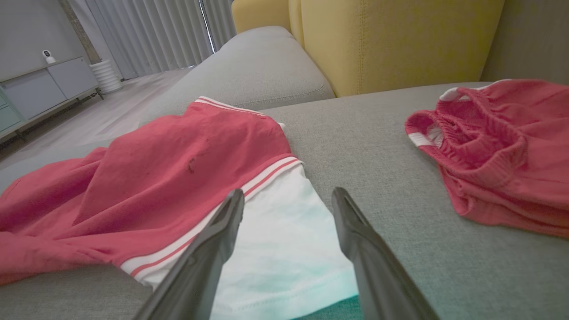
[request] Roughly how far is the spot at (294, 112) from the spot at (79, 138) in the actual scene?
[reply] Best guess: 79.4in.
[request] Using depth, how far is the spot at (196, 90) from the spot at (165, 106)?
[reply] Best guess: 3.8in.
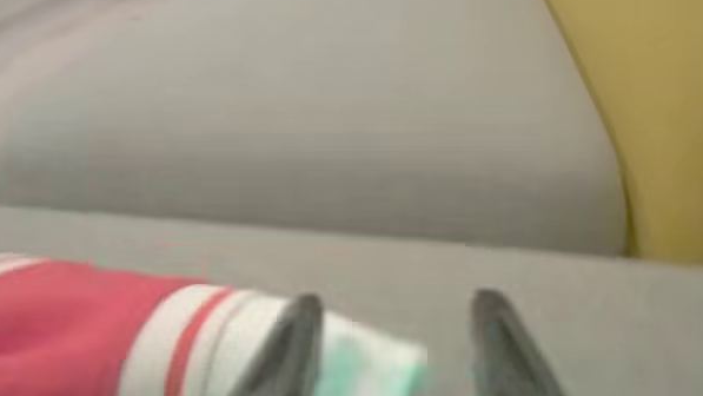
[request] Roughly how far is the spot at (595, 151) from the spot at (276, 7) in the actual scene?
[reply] Best guess: 15.8in.
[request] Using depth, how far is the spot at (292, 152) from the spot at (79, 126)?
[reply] Best guess: 7.2in.
